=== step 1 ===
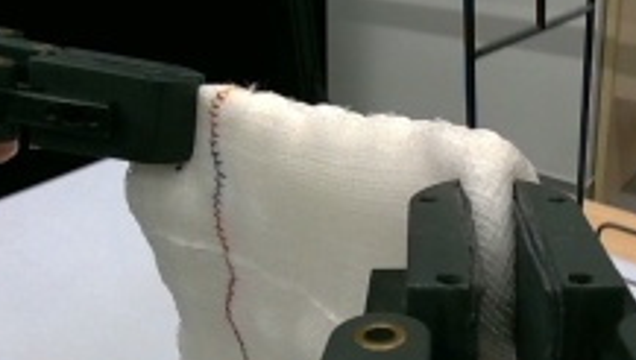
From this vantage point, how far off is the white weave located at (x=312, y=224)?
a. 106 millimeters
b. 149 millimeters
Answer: b
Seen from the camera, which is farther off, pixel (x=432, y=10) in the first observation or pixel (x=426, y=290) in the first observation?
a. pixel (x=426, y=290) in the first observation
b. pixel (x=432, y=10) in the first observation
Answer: b
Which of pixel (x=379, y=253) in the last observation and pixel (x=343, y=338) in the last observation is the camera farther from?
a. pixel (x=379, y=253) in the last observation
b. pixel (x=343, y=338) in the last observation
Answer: a
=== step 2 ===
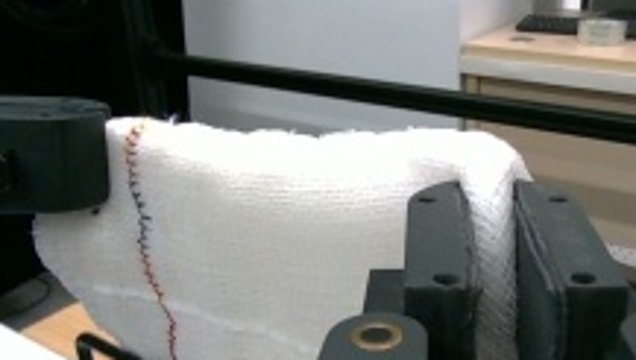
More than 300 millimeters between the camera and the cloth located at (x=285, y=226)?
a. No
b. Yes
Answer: a
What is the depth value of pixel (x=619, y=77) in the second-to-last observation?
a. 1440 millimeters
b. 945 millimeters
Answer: a
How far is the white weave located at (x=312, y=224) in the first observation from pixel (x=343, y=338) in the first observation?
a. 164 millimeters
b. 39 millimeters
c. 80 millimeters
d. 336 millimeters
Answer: c
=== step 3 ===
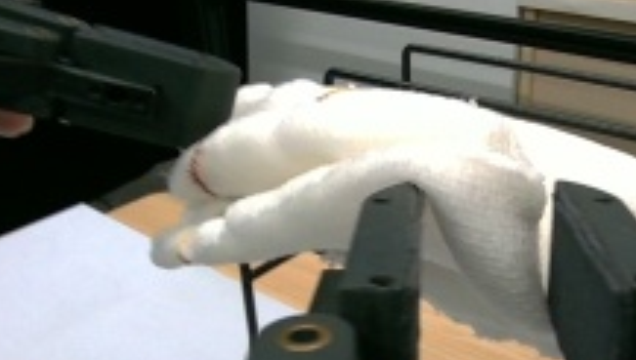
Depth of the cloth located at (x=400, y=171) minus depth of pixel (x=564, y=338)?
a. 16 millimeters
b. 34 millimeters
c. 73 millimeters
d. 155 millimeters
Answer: b
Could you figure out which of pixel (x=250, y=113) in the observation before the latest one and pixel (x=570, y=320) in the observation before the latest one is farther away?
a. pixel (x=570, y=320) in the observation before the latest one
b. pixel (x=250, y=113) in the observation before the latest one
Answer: b
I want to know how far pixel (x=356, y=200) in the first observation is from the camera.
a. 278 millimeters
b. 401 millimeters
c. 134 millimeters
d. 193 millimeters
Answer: c
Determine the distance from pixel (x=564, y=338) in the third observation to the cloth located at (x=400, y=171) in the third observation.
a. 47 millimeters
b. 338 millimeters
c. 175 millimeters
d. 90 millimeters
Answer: a
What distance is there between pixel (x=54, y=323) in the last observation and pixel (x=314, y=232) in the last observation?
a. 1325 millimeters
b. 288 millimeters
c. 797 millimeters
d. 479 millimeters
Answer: d
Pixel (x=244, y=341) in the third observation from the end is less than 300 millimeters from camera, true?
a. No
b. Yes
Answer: b
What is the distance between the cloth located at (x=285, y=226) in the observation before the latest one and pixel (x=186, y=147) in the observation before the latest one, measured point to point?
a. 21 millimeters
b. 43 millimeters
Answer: b
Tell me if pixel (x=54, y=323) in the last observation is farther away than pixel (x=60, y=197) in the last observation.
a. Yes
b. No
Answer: b
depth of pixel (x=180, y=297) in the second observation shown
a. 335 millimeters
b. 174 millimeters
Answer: b
